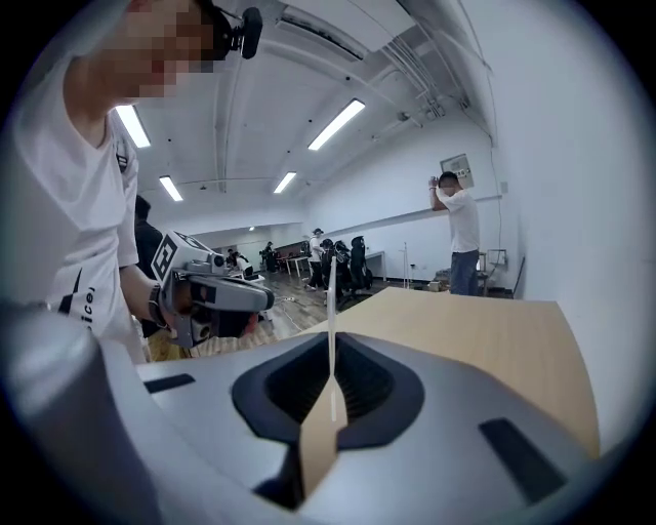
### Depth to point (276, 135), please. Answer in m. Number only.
2.49

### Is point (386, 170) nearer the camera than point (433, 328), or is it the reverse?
point (433, 328)

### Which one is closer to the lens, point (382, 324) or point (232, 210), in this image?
point (382, 324)

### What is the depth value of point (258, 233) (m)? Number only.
5.62

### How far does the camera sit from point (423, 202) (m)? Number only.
2.44

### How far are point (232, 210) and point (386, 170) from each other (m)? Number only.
4.61

